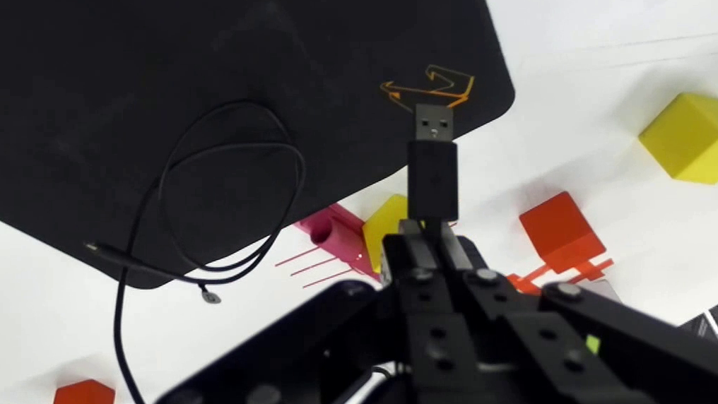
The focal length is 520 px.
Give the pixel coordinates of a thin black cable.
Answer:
[249, 145]

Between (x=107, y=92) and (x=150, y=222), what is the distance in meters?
0.13

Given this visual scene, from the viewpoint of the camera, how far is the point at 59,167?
1.129 ft

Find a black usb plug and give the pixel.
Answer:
(433, 181)

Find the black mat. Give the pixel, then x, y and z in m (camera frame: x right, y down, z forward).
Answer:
(63, 82), at (-0.175, -0.071, 0.297)

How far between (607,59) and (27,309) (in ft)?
1.76

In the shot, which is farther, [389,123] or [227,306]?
[227,306]

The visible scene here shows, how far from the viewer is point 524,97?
1.262ft

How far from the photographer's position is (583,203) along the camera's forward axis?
0.51 metres

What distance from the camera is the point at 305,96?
33.9 cm

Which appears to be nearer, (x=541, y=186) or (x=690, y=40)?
(x=690, y=40)

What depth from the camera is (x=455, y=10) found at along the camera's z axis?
1.034 feet

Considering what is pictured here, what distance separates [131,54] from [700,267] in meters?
0.70

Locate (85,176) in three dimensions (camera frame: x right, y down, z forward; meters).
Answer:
(-0.193, -0.018, 0.355)

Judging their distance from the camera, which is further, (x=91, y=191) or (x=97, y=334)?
(x=97, y=334)

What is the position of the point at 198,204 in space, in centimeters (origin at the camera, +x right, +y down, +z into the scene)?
(-12.5, 0.2, 39.7)

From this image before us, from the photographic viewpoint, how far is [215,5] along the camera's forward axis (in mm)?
280

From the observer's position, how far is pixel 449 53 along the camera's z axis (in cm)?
33.8

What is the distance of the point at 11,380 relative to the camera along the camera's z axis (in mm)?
581
